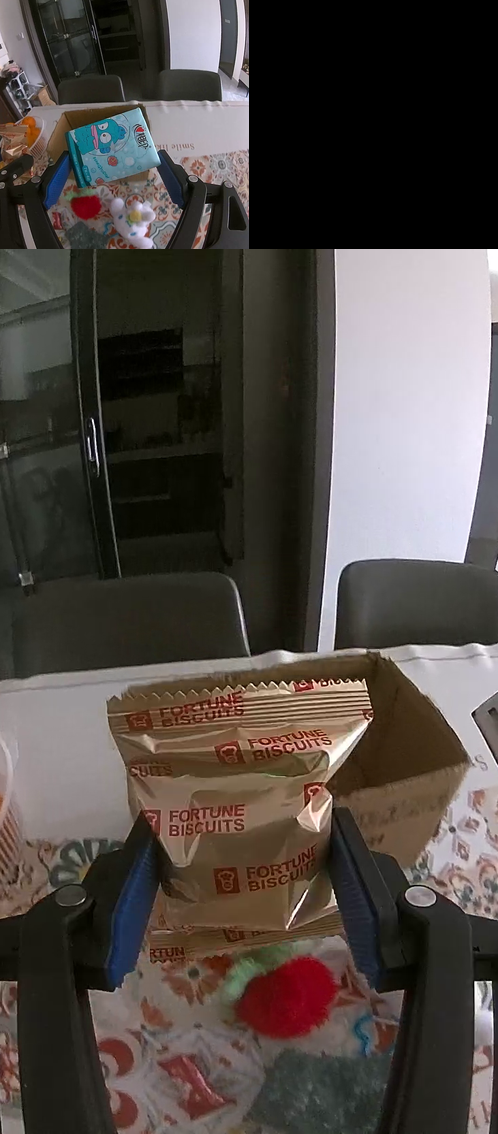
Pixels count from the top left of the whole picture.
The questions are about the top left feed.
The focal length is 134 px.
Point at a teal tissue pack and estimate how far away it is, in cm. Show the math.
Pixel: (111, 142)
Edge pixels: (100, 120), (120, 178)
Apparent size = sqrt((120 - 100)**2 + (178 - 120)**2) = 61 px
Real size ~ 5.0 cm
Depth = focal length * real size / apparent size = 134 * 5.0 / 61 = 11.0 cm
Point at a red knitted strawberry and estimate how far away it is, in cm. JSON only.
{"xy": [85, 204], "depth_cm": 25.2}
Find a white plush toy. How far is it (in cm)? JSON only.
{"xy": [132, 220], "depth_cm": 21.1}
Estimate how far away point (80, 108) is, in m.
0.652
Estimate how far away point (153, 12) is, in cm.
105.9
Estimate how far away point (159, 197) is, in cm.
28.6
